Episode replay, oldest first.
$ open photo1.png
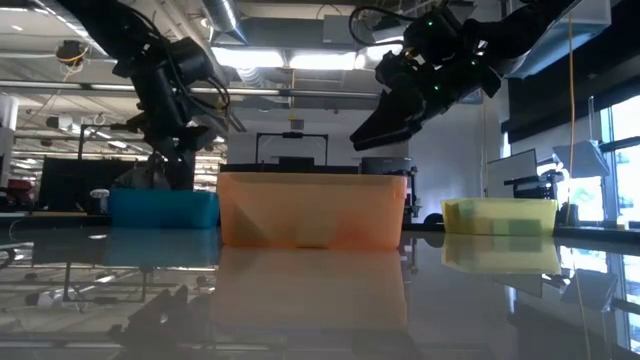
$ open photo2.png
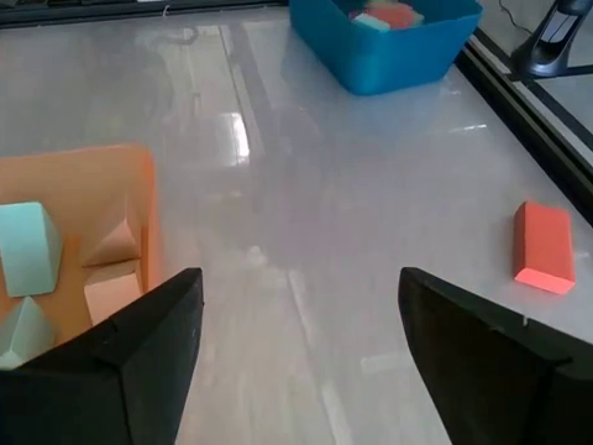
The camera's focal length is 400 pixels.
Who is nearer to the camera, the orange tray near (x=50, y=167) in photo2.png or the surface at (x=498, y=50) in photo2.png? the orange tray near (x=50, y=167) in photo2.png
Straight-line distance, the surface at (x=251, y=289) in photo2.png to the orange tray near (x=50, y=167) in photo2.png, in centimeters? about 14.5 centimetres
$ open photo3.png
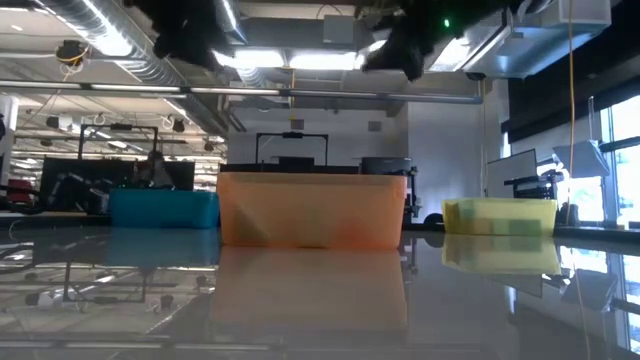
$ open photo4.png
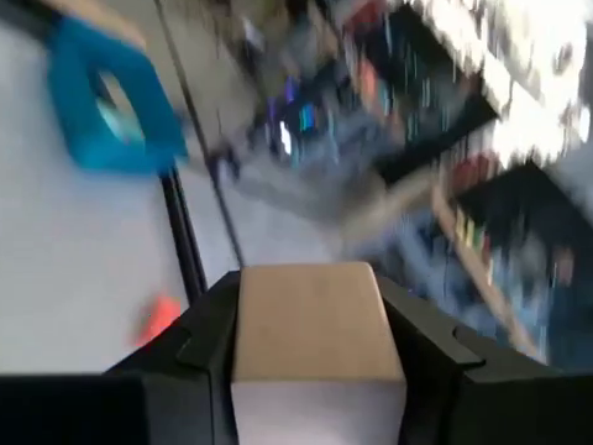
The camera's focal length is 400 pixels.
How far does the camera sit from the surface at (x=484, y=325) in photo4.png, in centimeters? about 283.0 centimetres
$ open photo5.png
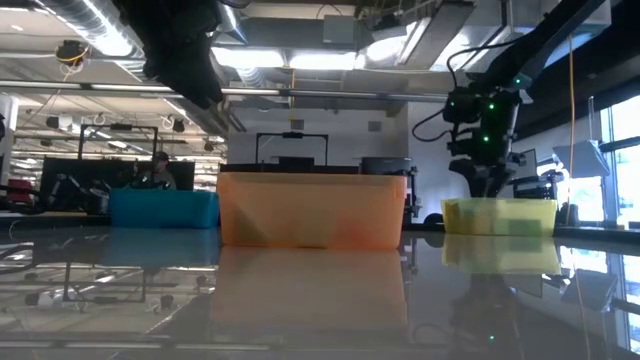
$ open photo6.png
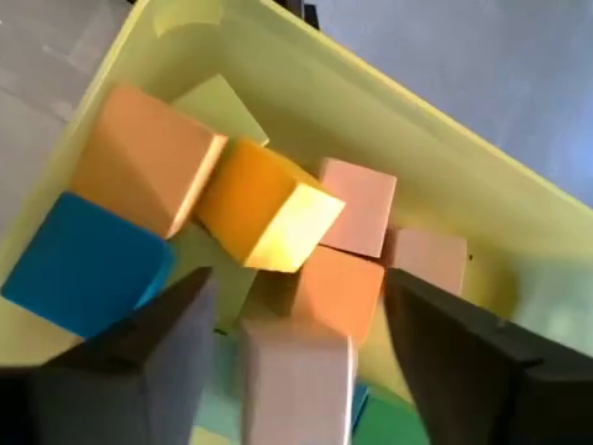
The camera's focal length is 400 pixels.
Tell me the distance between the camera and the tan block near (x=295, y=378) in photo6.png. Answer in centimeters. about 11.7 centimetres
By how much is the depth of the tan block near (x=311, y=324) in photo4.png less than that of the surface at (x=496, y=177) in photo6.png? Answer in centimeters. 5.4 centimetres
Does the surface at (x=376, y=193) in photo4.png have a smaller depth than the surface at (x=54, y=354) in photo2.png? no
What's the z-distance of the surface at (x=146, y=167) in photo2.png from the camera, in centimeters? about 23.3 centimetres
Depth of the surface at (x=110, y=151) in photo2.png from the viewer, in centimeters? about 23.1 centimetres
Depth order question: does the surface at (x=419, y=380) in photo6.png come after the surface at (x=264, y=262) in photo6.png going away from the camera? no
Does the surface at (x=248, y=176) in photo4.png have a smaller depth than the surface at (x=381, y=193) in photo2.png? no
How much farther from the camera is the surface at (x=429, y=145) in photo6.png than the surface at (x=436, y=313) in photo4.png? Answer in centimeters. 4.8 centimetres
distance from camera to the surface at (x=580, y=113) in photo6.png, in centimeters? about 127.5 centimetres
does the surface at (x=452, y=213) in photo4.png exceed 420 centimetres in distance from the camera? no
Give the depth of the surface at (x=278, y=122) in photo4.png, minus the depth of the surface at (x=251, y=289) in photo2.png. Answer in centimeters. 207.9 centimetres
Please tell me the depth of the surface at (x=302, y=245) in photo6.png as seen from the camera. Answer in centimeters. about 12.5 centimetres
